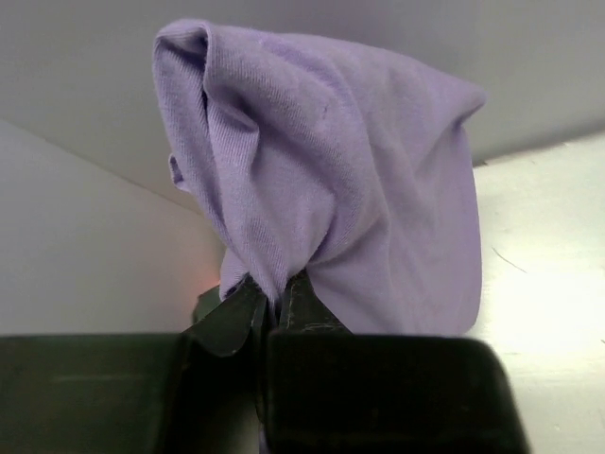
The camera depth at the spot at (109,104) is 30.1 centimetres.
The spot at (107,47) and the spot at (125,269) differ in depth, and the closer of them is the spot at (107,47).
Weighing the spot at (171,221) against the spot at (82,200) for camera distance, the nearer is the spot at (82,200).
The z-distance from the camera to the spot at (38,267) is 31.2 centimetres.
The picture puts the spot at (408,148) at a depth of 17.7 centimetres.
The Euclidean distance from the spot at (107,47) to the spot at (125,269) measures 22.9 centimetres.
The spot at (82,200) and the spot at (109,104) are 11.3 centimetres apart.
A string stretched from the spot at (38,267) to the spot at (408,148) would measure 31.2 centimetres.
